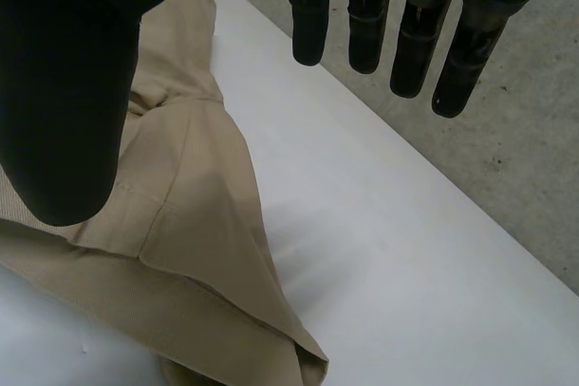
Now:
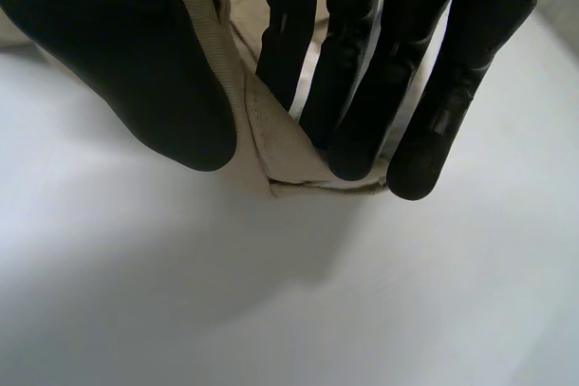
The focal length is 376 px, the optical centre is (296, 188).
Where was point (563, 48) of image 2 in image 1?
[415, 151]
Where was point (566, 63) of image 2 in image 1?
[419, 164]
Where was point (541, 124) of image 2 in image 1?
[410, 231]
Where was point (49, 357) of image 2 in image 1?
out of view
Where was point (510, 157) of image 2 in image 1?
[390, 274]
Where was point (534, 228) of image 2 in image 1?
[423, 340]
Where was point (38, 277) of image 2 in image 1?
out of view
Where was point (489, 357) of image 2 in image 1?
out of view
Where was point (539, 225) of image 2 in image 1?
[426, 335]
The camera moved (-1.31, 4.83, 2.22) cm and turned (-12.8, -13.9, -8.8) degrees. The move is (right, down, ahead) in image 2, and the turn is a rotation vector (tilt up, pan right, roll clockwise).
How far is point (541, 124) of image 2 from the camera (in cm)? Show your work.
Same point in image 1: (410, 231)
Lens distortion: small
Without the rotation = (410, 231) rotated by (12.8, 13.9, 8.8) degrees = (516, 173)
Parallax in y = 173 - 124 = 49 px
Pixels from centre = 173 - 188 = -15 px
Depth = (focal length × move down - pixels from centre × move ahead) / parallax = (376 × 4.83 - (-15) × 2.22) / 49 = (1816.08 - (-33.3)) / 49 = 1849.38 / 49 = 37.7 cm
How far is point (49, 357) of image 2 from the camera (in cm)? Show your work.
Same point in image 1: out of view, so can't triangulate
Estimated depth ≈ 11.7 cm
